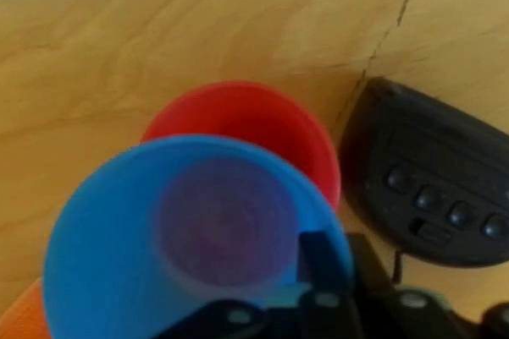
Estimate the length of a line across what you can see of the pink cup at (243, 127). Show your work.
Actual size ~ 6.3 cm
Edges: (170, 103), (336, 158)
Apparent size = sqrt((336 - 170)**2 + (158 - 103)**2) = 175 px
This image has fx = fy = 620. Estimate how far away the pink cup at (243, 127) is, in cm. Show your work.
Distance from the camera = focal length * actual size / apparent size = 620 * 6.3 / 175 = 22.3 cm
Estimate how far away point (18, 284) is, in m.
0.333
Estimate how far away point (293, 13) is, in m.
0.294
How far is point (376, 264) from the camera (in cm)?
14.7
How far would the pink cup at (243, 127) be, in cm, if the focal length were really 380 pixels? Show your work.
Distance from the camera = focal length * actual size / apparent size = 380 * 6.3 / 175 = 13.7 cm
